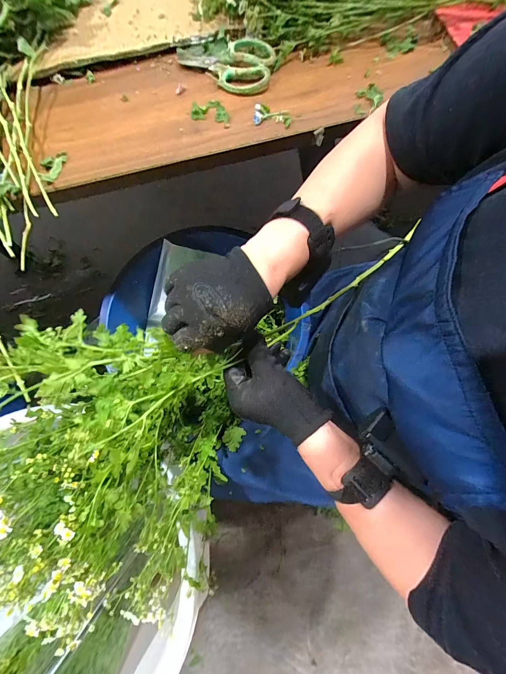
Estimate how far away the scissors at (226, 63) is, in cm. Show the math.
Edges: (177, 59), (276, 59)
Real size parallel to the image plane: about 16.5 cm
Size in pixels = 276 - 177 = 99 px
Focal length: about 300 px
Distance from the camera = focal length * real size / size in pixels = 300 * 16.5 / 99 = 50.0 cm
